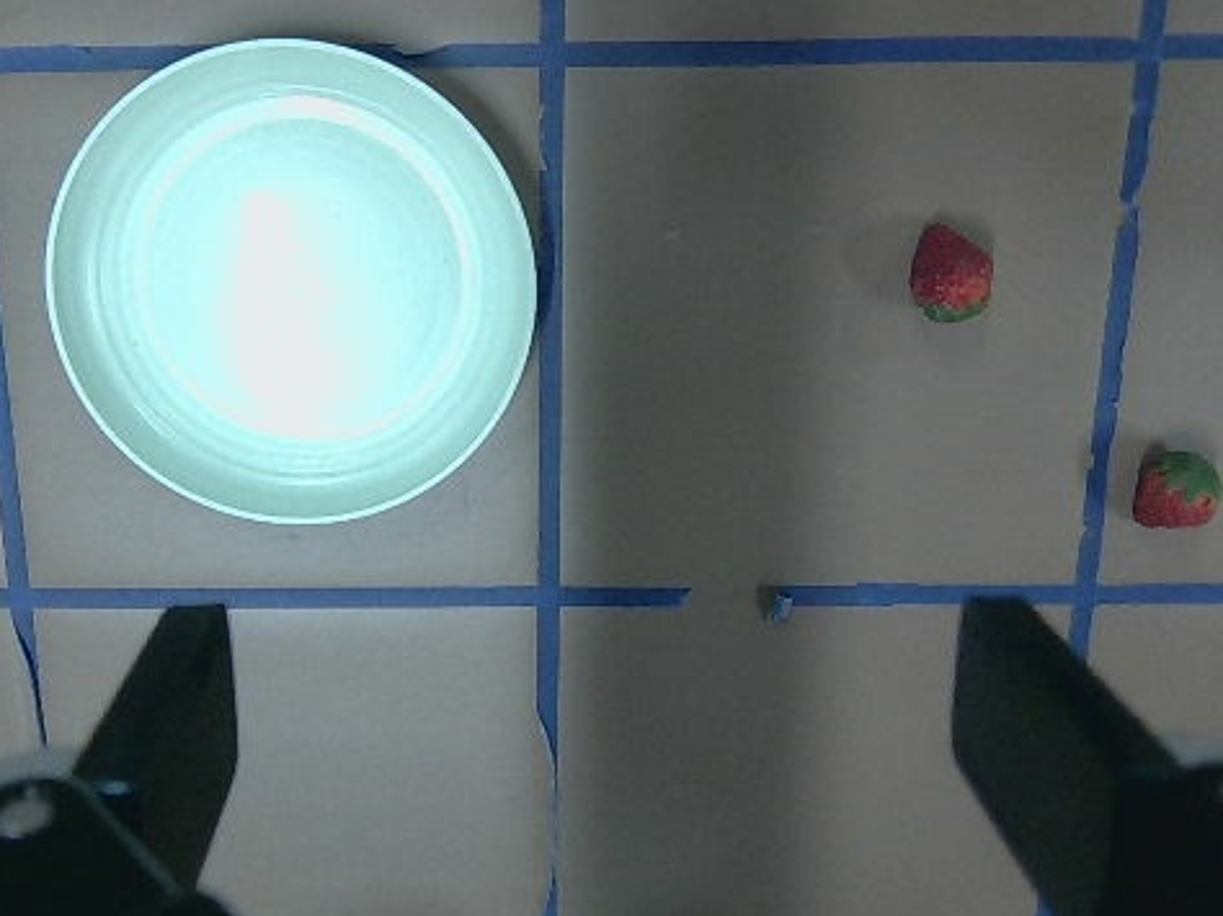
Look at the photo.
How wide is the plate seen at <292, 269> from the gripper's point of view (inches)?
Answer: 7.7in.
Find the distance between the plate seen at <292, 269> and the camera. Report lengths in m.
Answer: 0.497m.
